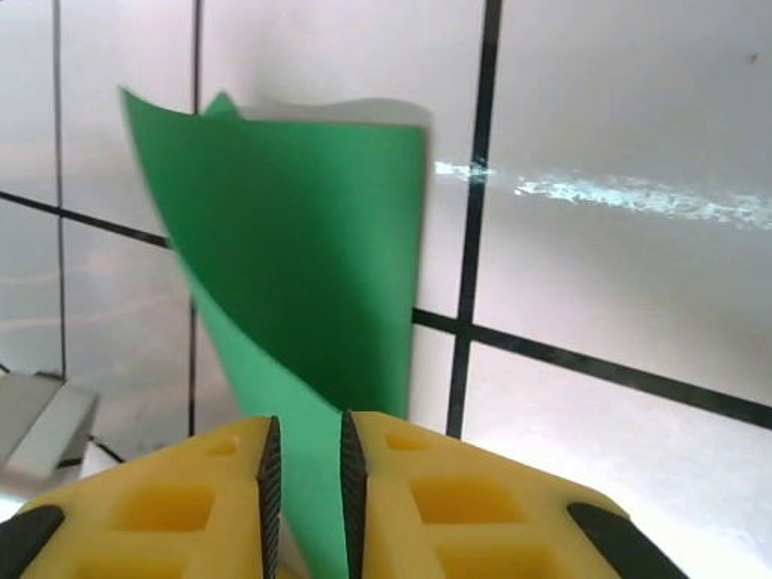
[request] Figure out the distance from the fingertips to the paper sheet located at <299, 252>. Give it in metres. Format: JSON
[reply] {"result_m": 0.075}
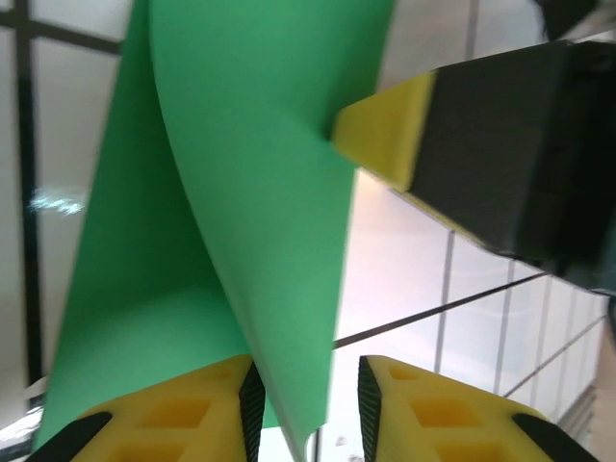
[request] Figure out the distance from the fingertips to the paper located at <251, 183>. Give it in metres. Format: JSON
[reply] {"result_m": 0.064}
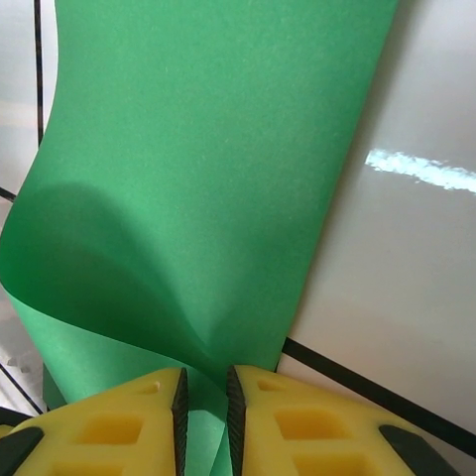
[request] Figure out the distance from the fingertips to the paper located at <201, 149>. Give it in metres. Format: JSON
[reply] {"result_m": 0.055}
